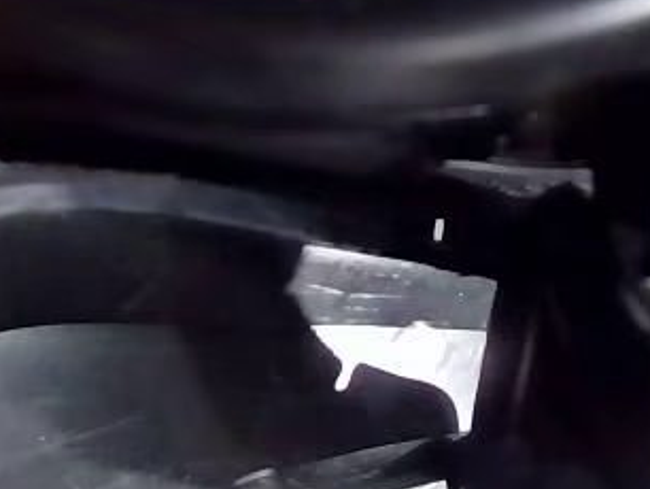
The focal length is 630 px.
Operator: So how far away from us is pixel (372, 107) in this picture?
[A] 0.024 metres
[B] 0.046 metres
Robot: B
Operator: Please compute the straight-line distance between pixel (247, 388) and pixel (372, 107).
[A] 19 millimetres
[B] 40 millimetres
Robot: B
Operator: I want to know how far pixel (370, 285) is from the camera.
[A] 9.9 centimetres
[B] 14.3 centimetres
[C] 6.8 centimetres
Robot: C
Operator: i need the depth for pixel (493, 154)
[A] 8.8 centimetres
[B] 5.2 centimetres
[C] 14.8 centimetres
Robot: B
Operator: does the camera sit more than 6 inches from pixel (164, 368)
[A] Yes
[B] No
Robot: B
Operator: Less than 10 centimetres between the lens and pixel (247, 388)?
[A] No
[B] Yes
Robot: B
